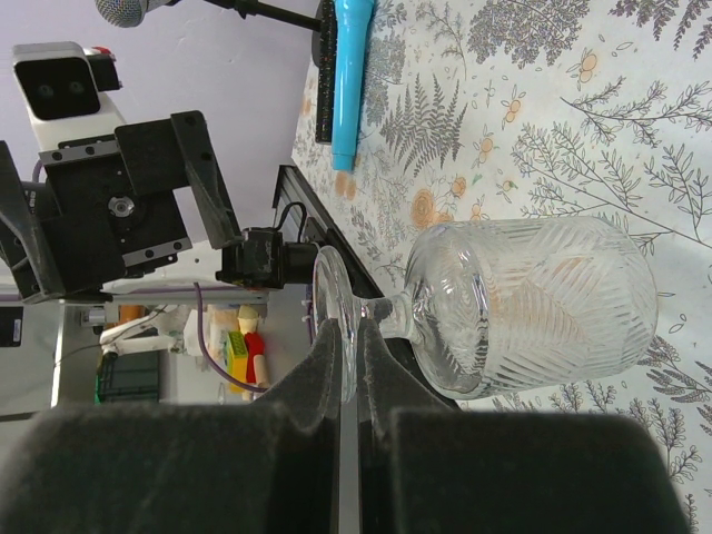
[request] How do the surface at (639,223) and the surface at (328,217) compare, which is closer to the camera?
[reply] surface at (639,223)
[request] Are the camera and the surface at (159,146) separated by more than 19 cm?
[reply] yes
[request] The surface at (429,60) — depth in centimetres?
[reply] 42.2
